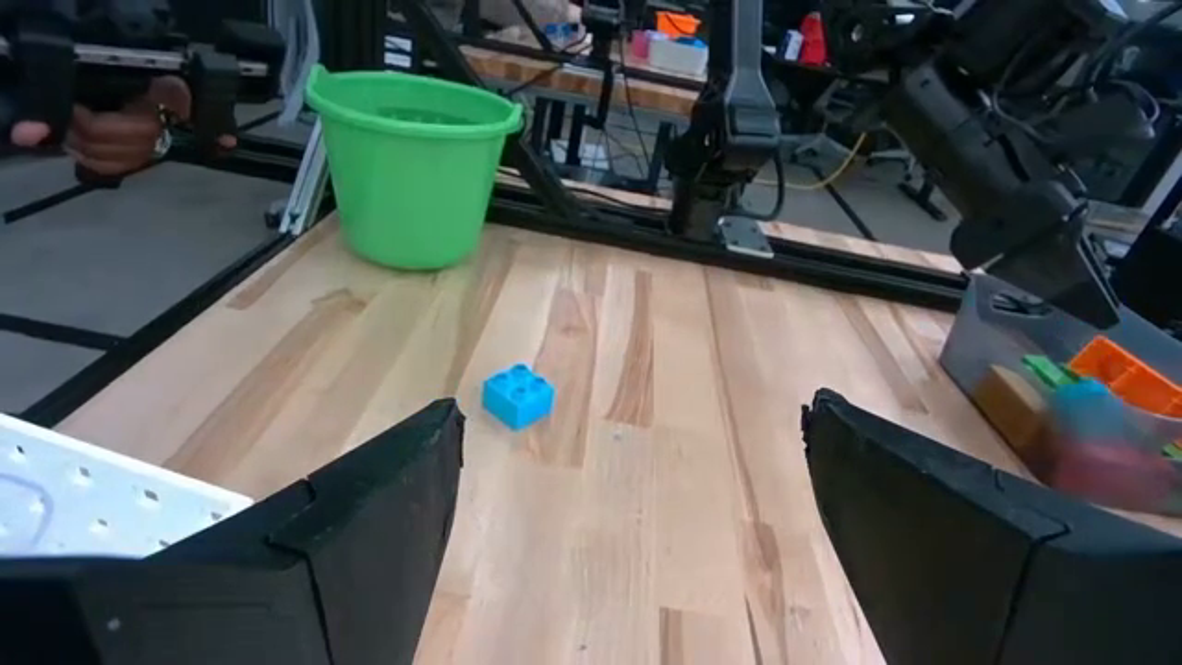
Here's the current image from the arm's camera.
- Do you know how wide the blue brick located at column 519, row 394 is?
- 3.8 centimeters.
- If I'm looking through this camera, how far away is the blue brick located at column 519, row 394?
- 36.5 centimeters.
